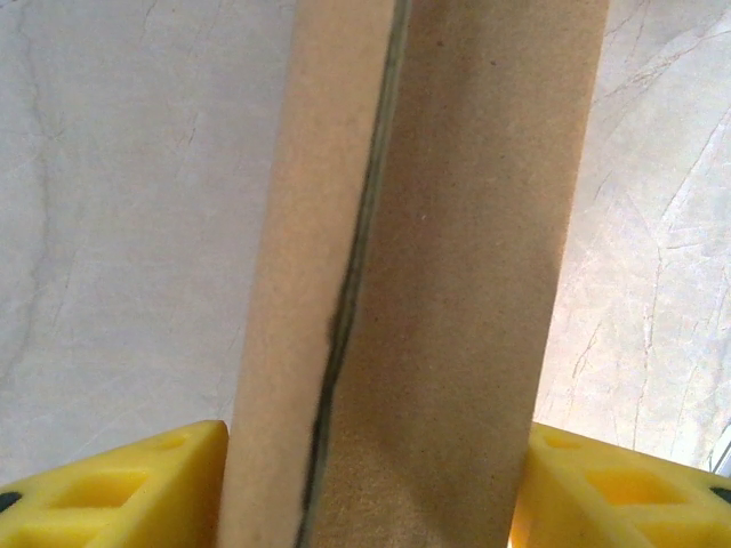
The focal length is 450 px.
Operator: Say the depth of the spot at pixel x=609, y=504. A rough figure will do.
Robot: About 6 centimeters
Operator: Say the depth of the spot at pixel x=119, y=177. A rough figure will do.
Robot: About 23 centimeters
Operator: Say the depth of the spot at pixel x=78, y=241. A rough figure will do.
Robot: About 23 centimeters
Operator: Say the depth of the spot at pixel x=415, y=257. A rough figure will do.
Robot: About 7 centimeters
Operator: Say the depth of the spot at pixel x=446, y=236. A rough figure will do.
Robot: About 7 centimeters
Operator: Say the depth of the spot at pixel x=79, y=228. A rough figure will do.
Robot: About 23 centimeters
